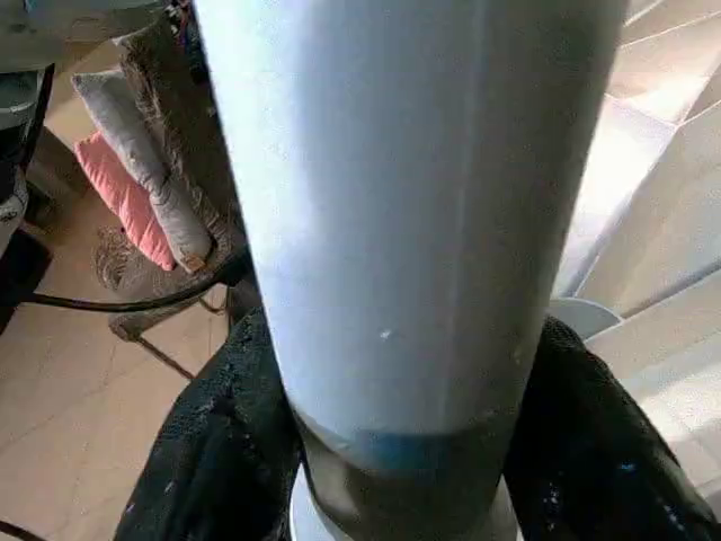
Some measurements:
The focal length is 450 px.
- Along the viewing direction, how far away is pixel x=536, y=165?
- approx. 0.05 m
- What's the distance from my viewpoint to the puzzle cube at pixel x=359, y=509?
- not in the image
